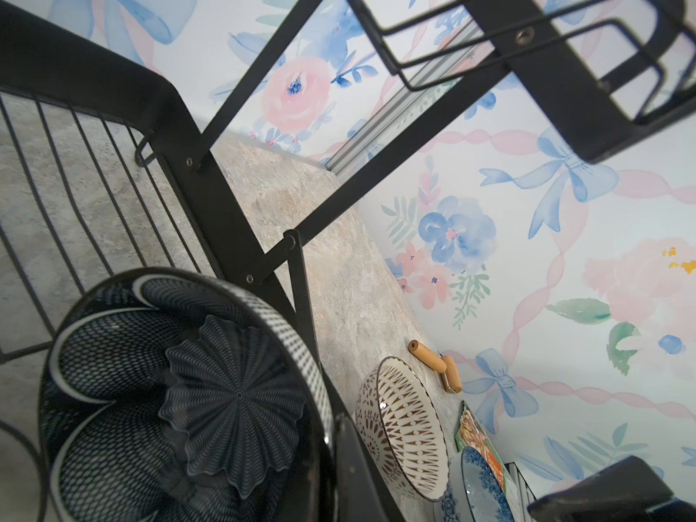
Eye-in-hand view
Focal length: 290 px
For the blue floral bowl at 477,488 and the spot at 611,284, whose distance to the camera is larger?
I think the spot at 611,284.
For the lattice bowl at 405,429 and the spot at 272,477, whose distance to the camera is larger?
I think the lattice bowl at 405,429.
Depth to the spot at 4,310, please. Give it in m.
0.12 meters.
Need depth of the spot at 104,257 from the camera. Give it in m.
That's 0.17 meters.
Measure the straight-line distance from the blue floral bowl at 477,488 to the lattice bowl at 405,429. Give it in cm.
roughly 14 centimeters
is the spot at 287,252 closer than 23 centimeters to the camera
Yes
